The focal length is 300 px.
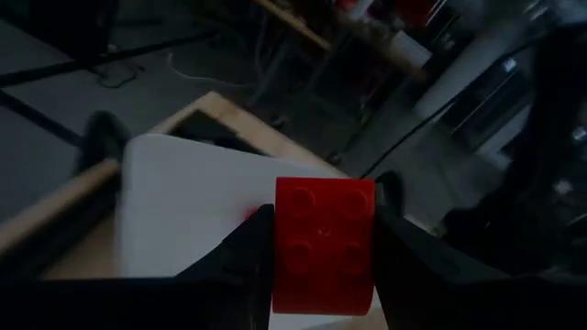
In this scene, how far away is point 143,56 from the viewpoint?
2097 mm

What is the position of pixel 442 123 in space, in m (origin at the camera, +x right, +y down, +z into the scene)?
(2.579, -0.778, 5.178)

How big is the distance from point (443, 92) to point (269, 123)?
3.52 meters

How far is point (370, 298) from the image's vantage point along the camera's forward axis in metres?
0.09

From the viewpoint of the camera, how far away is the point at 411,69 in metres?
2.03

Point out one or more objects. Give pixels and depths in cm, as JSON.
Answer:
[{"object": "small red block", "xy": [323, 243], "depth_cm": 9.1}]

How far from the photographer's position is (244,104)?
2.38 m

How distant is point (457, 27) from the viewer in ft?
13.45

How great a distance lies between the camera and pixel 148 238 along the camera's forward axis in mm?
169

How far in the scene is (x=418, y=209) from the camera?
273.5 cm

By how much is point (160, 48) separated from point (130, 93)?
0.78 meters

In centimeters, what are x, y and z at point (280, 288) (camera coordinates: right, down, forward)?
(-0.5, 3.7, 9.2)

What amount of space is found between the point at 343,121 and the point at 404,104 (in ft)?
8.76

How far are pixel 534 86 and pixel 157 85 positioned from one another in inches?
79.26

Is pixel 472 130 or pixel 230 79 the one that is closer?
pixel 230 79

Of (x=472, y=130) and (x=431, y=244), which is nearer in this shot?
(x=431, y=244)

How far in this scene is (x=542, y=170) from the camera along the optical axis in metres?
0.33

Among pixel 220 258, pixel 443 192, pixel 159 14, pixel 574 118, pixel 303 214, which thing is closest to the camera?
pixel 220 258
